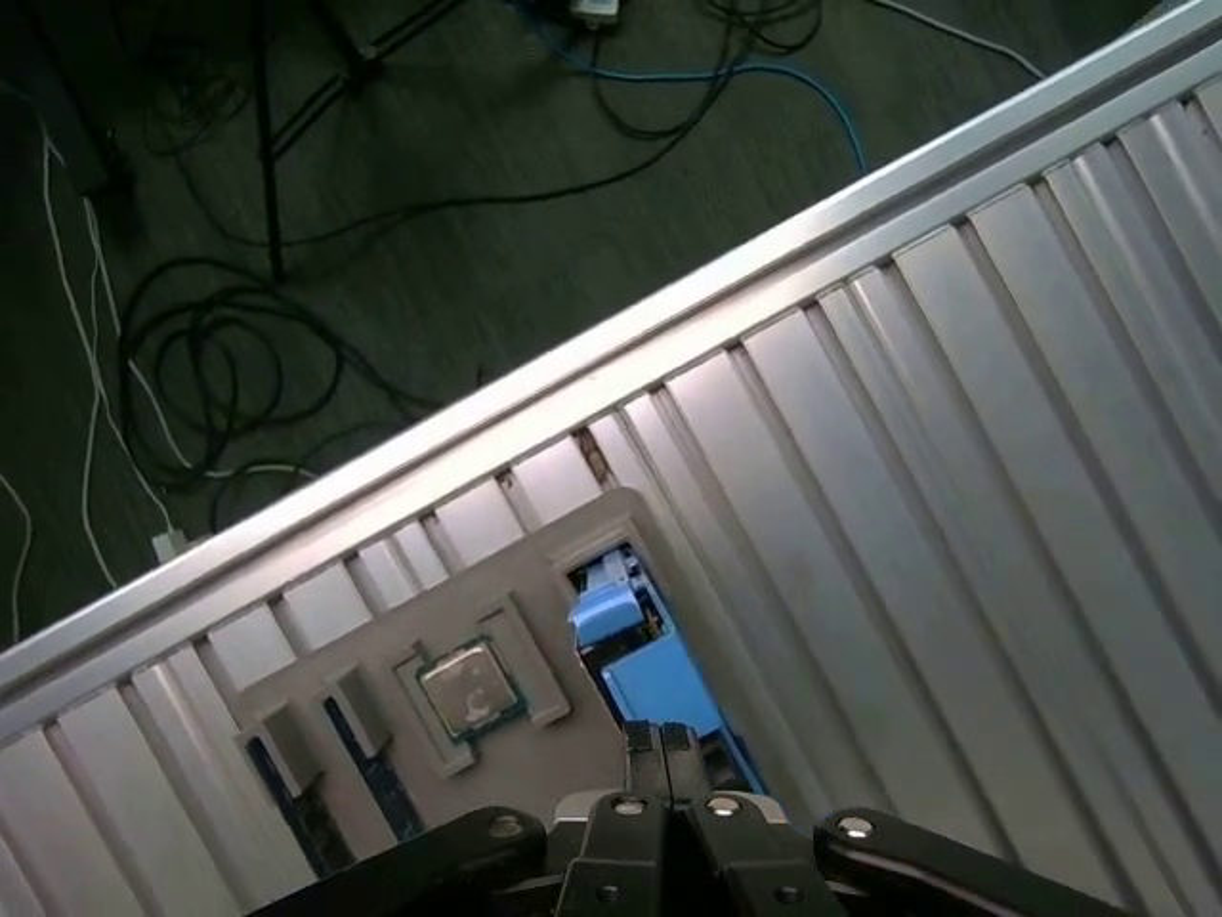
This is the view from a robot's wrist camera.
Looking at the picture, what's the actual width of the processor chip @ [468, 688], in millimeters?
35 mm
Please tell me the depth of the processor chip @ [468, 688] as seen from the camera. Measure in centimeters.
32.5 cm
